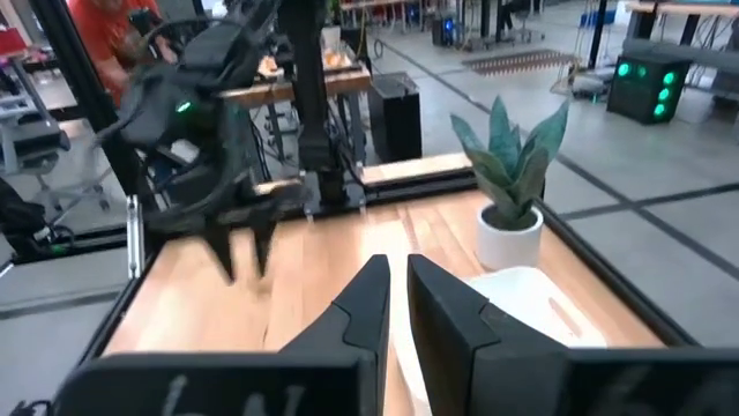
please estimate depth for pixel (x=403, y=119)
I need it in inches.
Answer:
approximately 99.9 inches
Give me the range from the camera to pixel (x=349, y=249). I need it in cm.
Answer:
approximately 65.7 centimetres
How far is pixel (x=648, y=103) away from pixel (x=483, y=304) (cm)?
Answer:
approximately 378.5 centimetres
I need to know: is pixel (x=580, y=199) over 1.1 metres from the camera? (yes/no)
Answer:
yes
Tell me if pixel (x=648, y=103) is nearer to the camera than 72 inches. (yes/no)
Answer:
no
